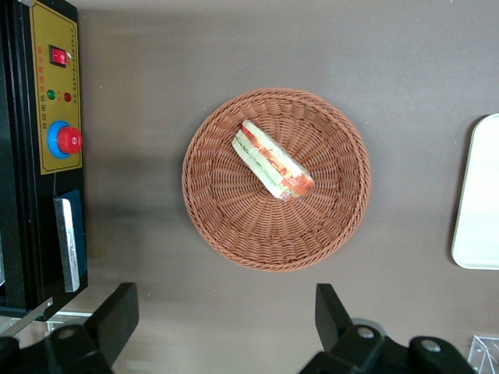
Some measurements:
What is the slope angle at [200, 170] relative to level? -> approx. 58°
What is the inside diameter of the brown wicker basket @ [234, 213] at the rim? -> approx. 27.5 centimeters
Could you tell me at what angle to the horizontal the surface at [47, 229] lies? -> approx. 87°
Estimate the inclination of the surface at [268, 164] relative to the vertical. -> approx. 42°
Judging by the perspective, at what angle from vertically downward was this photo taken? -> approx. 14°
